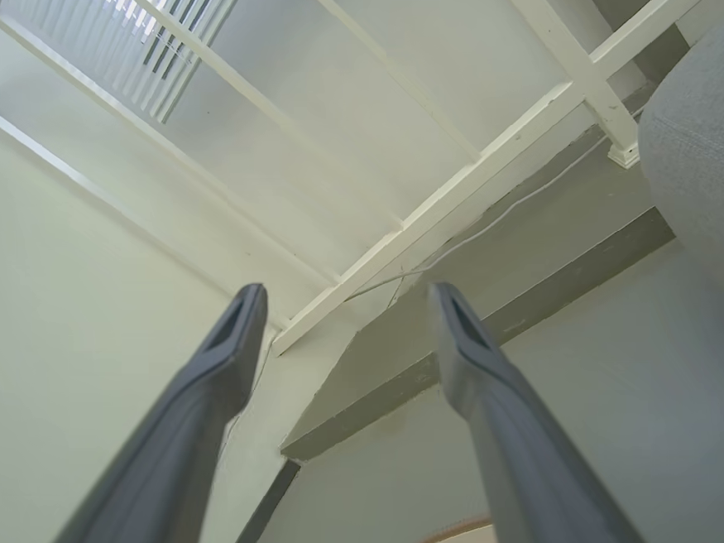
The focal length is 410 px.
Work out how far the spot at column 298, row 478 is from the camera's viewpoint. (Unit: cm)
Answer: Maybe 103 cm.
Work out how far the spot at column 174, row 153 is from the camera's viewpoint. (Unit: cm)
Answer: Maybe 76 cm.
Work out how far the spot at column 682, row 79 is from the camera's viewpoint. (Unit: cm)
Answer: Maybe 35 cm.
